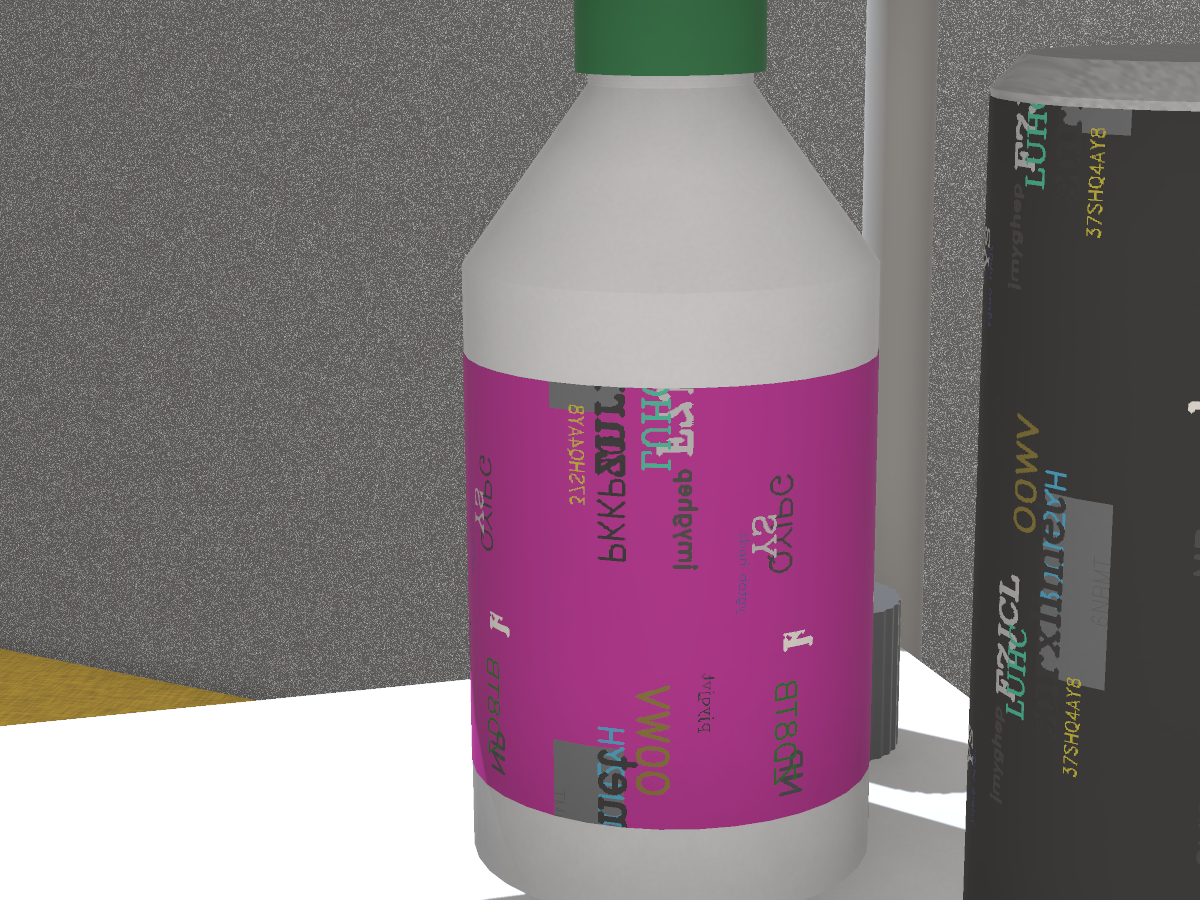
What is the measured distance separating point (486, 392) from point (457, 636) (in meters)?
2.935

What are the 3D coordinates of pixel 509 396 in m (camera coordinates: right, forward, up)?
(-0.014, 0.327, 0.008)

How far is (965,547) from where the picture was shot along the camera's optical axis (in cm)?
281.2

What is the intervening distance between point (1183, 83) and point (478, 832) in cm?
18.1

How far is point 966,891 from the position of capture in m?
0.279

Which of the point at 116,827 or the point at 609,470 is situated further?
the point at 116,827

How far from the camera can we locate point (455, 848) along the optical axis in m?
0.362

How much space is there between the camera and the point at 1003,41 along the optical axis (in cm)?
265.1

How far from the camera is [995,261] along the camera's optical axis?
25.7cm

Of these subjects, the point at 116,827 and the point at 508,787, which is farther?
the point at 116,827

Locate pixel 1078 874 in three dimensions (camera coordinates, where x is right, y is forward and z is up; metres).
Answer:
(0.057, 0.257, -0.050)

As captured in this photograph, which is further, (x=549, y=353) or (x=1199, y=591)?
(x=549, y=353)

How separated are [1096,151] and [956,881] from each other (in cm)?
14.9

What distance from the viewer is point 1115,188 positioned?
0.238 metres

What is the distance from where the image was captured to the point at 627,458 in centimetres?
31.8

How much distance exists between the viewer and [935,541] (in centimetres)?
283.1

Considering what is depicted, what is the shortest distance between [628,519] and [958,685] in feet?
8.519
